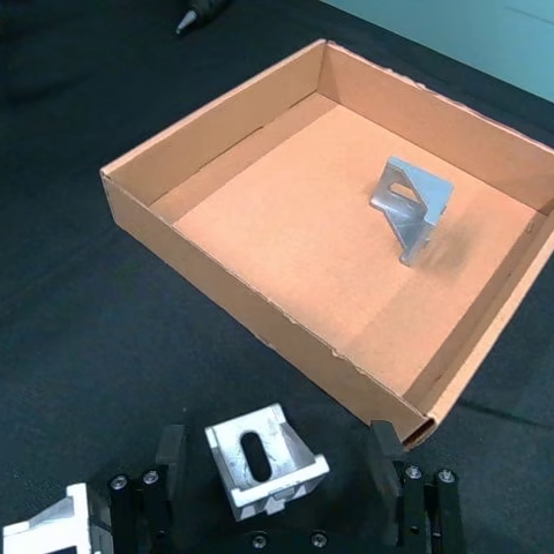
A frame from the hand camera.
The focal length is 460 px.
the tan box breadth ... 7.8 inches
depth at the tan box ... 11.3 inches
